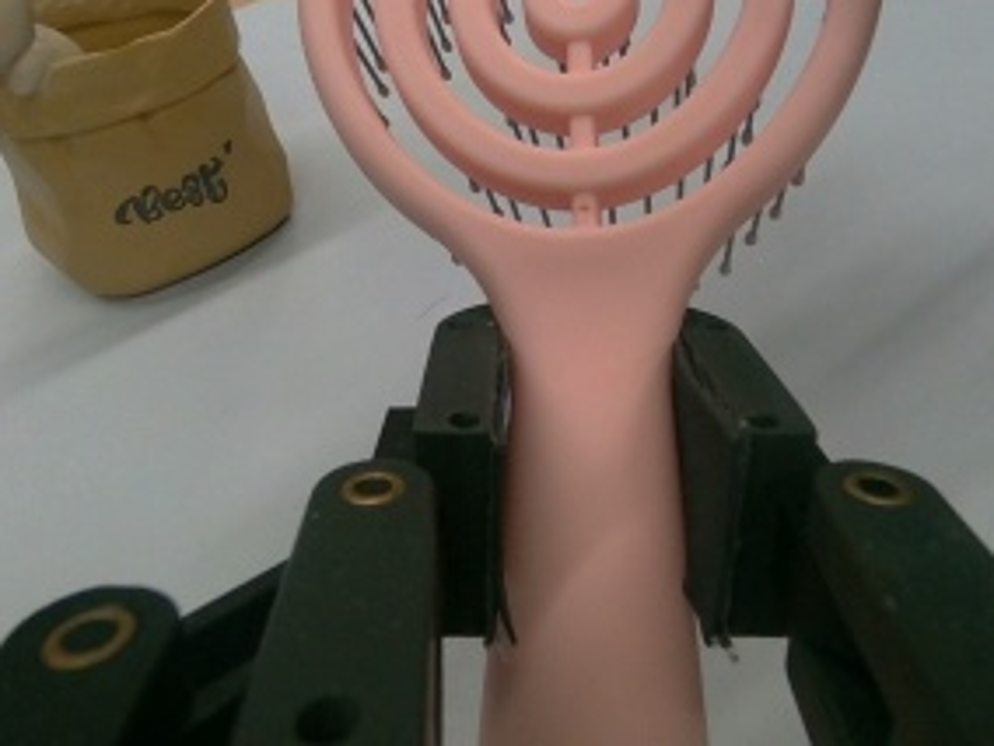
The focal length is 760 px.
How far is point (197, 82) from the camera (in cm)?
21.3
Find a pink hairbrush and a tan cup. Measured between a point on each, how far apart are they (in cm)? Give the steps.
Pink hairbrush: pixel (582, 257), depth ≈ 8.2 cm
Tan cup: pixel (141, 148), depth ≈ 21.2 cm
Difference across the image ≈ 11.8 cm
Depth difference = 21.2 - 8.2 = 13.0 cm
Distance = √(difference across the image² + depth difference²) = √(11.8² + 13.0²) = 17.6 cm
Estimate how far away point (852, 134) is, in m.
0.271
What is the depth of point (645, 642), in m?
0.076
